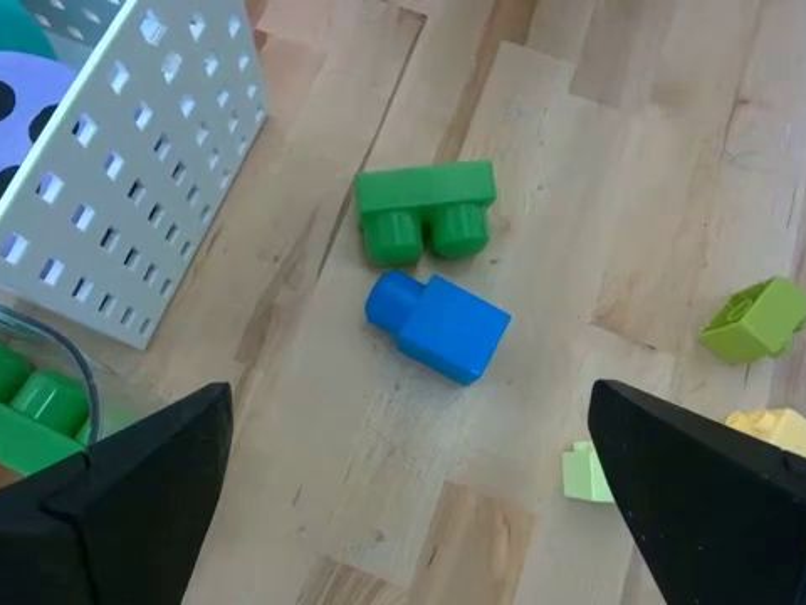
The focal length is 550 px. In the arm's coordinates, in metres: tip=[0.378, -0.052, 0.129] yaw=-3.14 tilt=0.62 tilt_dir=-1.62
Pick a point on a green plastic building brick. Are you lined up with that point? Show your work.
Green plastic building brick: pixel (435, 199)
Spot straight below the gripper: (380, 432)
Error right in the image ≈ 0.023 m
Error up in the image ≈ 0.101 m
Image right, in the arm's axes = (cos(yaw), sin(yaw)) = (cos(-3.14), sin(-3.14)) = (-1.000, -0.002)
Image up, in the arm's axes = (-sin(yaw), cos(yaw)) = (0.002, -1.000)
Move = error right · image right + error up · image up = 0.023 · (-1.000, -0.002) + 0.101 · (0.002, -1.000) = (-0.023, -0.101) m
Goal = tip + move = (0.378, -0.052) + (-0.023, -0.101) = (0.355, -0.153) m
Distance to move = √((-0.023)² + (-0.101)²) = 0.104 m
Lined up (within 0.02 m)? 0.104 ≥ 0.02, so no
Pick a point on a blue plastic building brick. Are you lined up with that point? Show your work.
Blue plastic building brick: pixel (447, 326)
Spot straight below the gripper: (380, 432)
Error right in the image ≈ 0.027 m
Error up in the image ≈ 0.042 m
Image right, in the arm's axes = (cos(yaw), sin(yaw)) = (cos(-3.14), sin(-3.14)) = (-1.000, -0.002)
Image up, in the arm's axes = (-sin(yaw), cos(yaw)) = (0.002, -1.000)
Move = error right · image right + error up · image up = 0.027 · (-1.000, -0.002) + 0.042 · (0.002, -1.000) = (-0.027, -0.042) m
Goal = tip + move = (0.378, -0.052) + (-0.027, -0.042) = (0.351, -0.094) m
Distance to move = √((-0.027)² + (-0.042)²) = 0.050 m
Lined up (within 0.02 m)? 0.050 ≥ 0.02, so no
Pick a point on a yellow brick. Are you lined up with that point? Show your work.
Yellow brick: pixel (778, 427)
Spot straight below the gripper: (380, 432)
Error right in the image ≈ 0.162 m
Error up in the image ≈ 0.001 m
Image right, in the arm's axes = (cos(yaw), sin(yaw)) = (cos(-3.14), sin(-3.14)) = (-1.000, -0.002)
Image up, in the arm's axes = (-sin(yaw), cos(yaw)) = (0.002, -1.000)
Move = error right · image right + error up · image up = 0.162 · (-1.000, -0.002) + 0.001 · (0.002, -1.000) = (-0.162, -0.001) m
Goal = tip + move = (0.378, -0.052) + (-0.162, -0.001) = (0.216, -0.053) m
Distance to move = √((-0.162)² + (-0.001)²) = 0.162 m
Lined up (within 0.02 m)? 0.162 ≥ 0.02, so no
